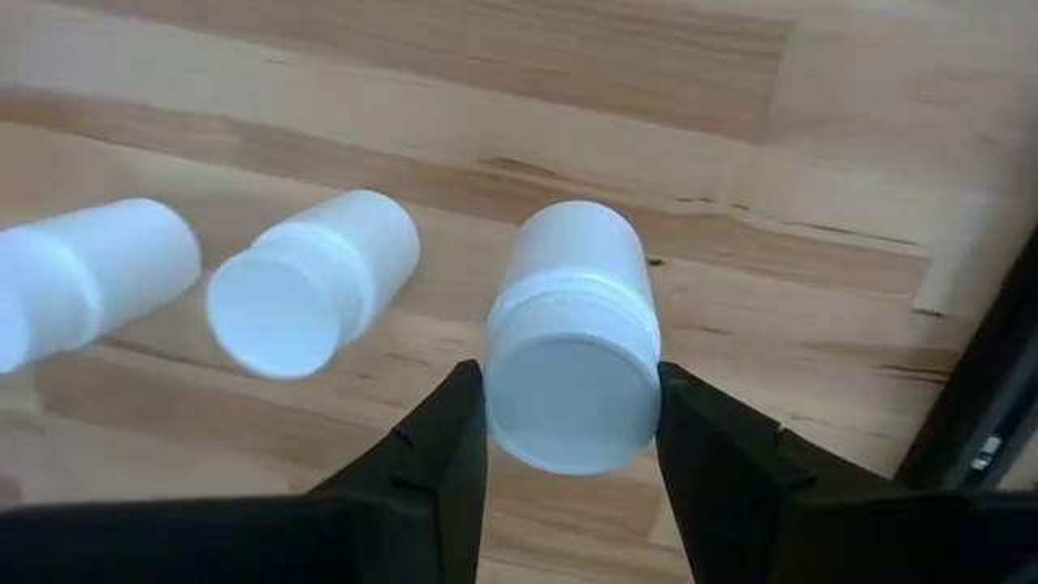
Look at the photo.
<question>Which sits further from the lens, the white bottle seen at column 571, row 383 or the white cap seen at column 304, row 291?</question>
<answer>the white cap</answer>
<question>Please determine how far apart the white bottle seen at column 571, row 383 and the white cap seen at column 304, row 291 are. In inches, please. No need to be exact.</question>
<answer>3 inches</answer>
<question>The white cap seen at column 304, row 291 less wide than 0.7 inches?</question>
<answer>no</answer>
